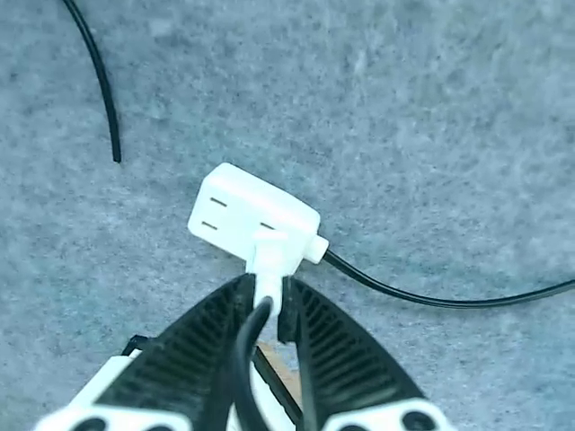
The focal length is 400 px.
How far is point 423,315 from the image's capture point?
0.558ft

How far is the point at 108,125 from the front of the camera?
0.552 ft

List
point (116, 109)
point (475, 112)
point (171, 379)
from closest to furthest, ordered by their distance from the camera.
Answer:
1. point (171, 379)
2. point (475, 112)
3. point (116, 109)

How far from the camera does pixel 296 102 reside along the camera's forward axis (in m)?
0.15

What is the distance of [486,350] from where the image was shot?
0.17 meters

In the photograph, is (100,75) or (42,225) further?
(42,225)

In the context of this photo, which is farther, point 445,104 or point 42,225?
point 42,225

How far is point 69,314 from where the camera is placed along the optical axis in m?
0.20

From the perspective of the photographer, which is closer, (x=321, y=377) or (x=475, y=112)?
(x=321, y=377)

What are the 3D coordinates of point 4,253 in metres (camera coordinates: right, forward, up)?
(-0.144, 0.199, -0.018)

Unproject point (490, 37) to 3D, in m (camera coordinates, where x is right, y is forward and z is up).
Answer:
(0.063, 0.133, 0.059)

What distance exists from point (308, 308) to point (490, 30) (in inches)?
4.22

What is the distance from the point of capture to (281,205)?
15.2cm

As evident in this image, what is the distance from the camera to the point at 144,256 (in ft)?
0.61

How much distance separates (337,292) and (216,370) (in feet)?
0.30

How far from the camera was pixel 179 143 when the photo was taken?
0.542 feet

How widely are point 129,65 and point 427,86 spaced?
0.369 ft

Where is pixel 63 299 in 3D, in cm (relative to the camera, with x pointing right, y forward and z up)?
(-11.7, 20.2, -4.2)

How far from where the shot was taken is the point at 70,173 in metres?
0.18

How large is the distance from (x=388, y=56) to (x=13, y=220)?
0.597ft

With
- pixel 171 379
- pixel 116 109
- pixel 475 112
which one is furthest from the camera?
pixel 116 109

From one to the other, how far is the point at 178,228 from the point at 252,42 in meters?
0.08

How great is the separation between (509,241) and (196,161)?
0.416 feet
